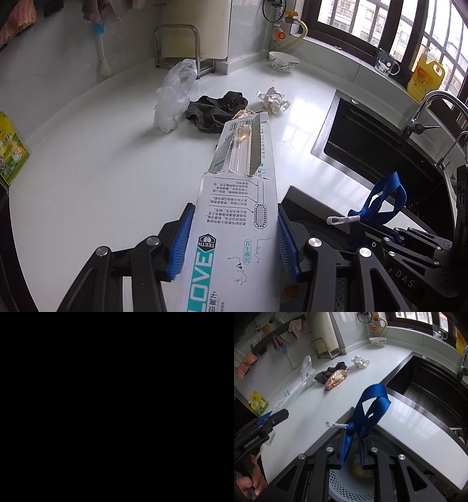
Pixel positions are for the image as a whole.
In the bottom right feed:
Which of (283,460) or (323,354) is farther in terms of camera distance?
(323,354)

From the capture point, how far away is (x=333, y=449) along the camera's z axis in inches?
3.05

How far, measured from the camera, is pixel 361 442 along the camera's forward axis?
0.09 meters

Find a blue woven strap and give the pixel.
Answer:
(370,411)

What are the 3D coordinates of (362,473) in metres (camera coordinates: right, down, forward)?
(0.057, 0.326, 0.392)

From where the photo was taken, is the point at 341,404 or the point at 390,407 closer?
the point at 390,407

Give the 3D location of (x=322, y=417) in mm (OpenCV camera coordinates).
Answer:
(-83, 17, 249)

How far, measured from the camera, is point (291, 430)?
25.4 cm

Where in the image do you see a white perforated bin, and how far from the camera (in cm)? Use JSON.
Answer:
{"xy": [351, 487], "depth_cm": 27.1}

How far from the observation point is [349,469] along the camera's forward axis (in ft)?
1.33

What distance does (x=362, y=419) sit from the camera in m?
0.09

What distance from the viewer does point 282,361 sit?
41.2 cm

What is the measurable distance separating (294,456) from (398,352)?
652 mm

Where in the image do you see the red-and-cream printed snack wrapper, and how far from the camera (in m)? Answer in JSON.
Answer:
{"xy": [336, 379], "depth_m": 0.301}

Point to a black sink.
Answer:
(431, 388)

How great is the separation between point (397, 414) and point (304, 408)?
29.7 centimetres

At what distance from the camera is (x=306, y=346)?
469 mm

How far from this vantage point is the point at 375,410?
3.00 inches

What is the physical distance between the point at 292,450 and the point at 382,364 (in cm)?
46.2

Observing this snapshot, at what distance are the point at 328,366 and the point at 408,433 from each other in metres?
0.47
